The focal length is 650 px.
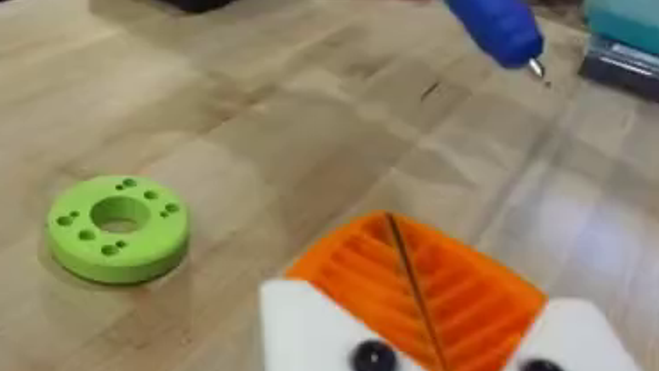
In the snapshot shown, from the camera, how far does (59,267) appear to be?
0.373m

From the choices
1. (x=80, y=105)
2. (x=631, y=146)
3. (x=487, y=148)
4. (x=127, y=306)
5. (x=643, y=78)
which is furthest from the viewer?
(x=643, y=78)

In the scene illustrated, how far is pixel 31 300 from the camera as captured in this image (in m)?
0.348

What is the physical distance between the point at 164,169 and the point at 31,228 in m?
0.114

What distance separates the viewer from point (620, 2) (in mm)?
778

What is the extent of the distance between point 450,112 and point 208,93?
0.235 meters

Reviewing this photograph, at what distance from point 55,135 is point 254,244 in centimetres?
18.8

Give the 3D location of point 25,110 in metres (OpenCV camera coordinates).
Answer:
(-0.247, -0.062, 0.500)

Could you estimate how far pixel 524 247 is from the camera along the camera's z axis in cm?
49.5

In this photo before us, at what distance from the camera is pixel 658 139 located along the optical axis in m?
0.691

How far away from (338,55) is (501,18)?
0.857 feet

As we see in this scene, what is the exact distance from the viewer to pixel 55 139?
1.573 ft

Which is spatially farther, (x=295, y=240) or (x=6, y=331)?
(x=295, y=240)

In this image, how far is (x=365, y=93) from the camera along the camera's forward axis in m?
0.649

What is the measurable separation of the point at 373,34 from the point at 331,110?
0.212m

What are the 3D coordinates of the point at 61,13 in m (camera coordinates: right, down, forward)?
(-0.285, -0.184, 0.662)

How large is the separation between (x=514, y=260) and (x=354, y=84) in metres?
0.258

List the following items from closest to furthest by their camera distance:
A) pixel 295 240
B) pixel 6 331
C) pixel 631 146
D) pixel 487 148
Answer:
pixel 6 331 < pixel 295 240 < pixel 487 148 < pixel 631 146

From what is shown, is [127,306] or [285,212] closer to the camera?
[127,306]

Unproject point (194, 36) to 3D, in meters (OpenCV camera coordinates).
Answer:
(-0.144, -0.159, 0.681)

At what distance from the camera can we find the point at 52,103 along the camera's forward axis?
1.700ft

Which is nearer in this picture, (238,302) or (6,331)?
(6,331)

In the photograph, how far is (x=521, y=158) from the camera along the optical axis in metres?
0.602
